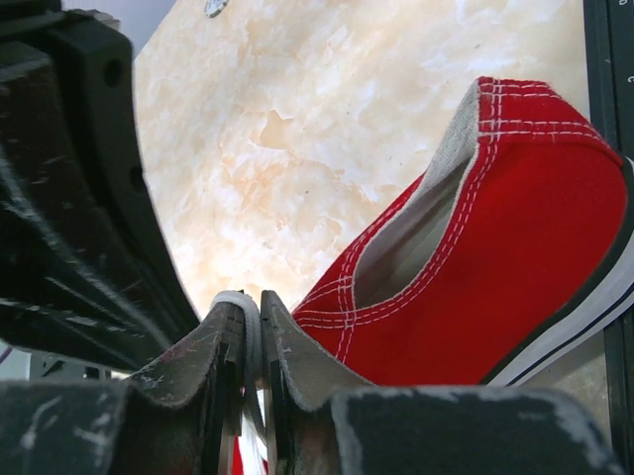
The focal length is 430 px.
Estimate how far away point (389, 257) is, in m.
0.149
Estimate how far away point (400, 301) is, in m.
0.149
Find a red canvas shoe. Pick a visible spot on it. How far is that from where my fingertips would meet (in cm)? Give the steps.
Where the fingertips would meet: at (250, 299), depth: about 14.9 cm
Red canvas shoe: at (507, 256), depth: about 12.8 cm
Forward = object depth - fingertip depth = 12.8 - 14.9 = -2.1 cm
Right of the fingertips: about 7.8 cm
Down from the fingertips: about -1.6 cm
Total distance = sqrt(forward^2 + right^2 + down^2) = sqrt((-2.1)^2 + 7.8^2 + (-1.6)^2) = 8.2 cm
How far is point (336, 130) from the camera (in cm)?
28.0
